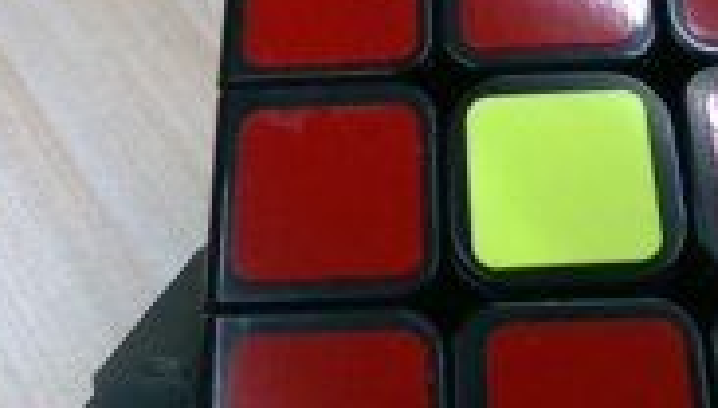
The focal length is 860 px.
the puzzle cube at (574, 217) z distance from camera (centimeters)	5.6
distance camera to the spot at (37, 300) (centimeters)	13.0
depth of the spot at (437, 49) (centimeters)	6.4
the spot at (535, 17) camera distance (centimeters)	6.2
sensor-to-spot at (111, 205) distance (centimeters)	13.4
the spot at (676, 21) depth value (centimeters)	6.0
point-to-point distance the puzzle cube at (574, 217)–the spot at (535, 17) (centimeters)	1.6
